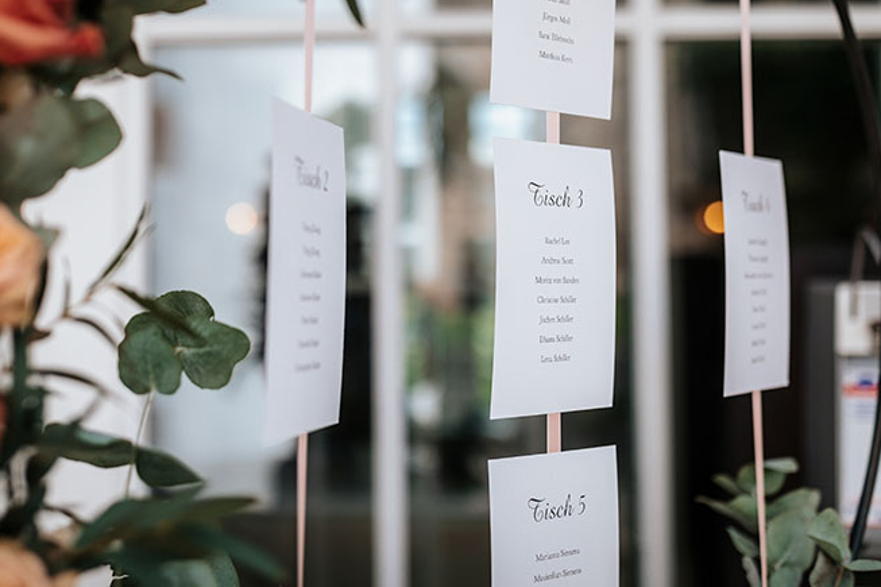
What's your best estimate of how long the white paper card at (304, 275) is? (in mm) A rough figure will do.
=> 152
How far away does the white paper card at (304, 275) sit from the point where this was shot? (in mm) A rough figure will do.
=> 815
